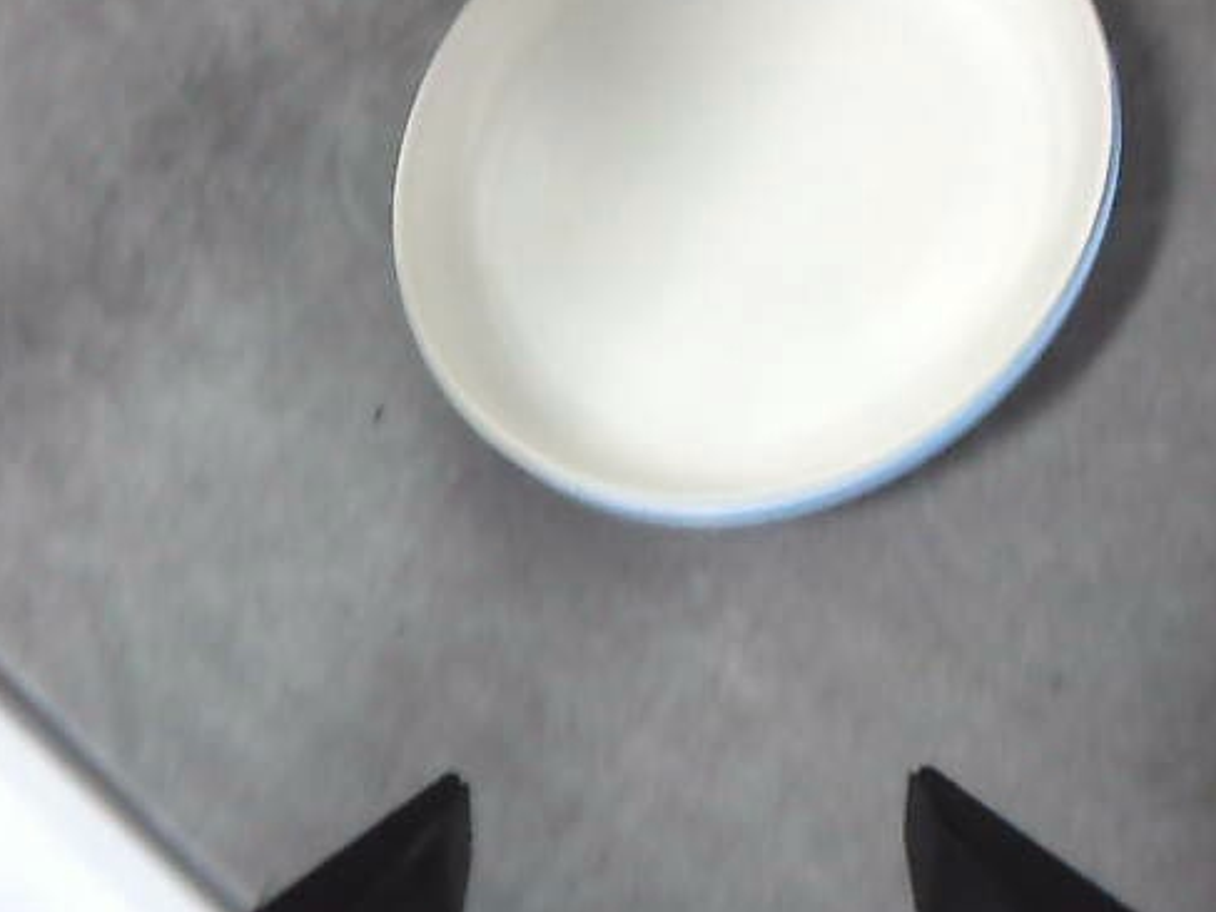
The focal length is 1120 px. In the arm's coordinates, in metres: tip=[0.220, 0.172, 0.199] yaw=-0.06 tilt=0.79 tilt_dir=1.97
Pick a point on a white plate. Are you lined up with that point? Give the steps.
White plate: at (748, 213)
Spot straight below the gripper: (969, 869)
Error right in the picture ~ -0.049 m
Error up in the picture ~ 0.185 m
Picture right, in the arm's axes = (cos(yaw), sin(yaw)) = (cos(-0.06), sin(-0.06)) = (0.998, -0.060)
Picture up, in the arm's axes = (-sin(yaw), cos(yaw)) = (0.060, 0.998)
Move = error right * picture right + error up * picture up = -0.049 * (0.998, -0.060) + 0.185 * (0.060, 0.998) = (-0.038, 0.188) m
Goal = tip + move = (0.220, 0.172) + (-0.038, 0.188) = (0.182, 0.360) m
Distance to move = sqrt((-0.038)**2 + 0.188**2) = 0.192 m
Lined up (within 0.02 m)? 0.192 >= 0.02, so no
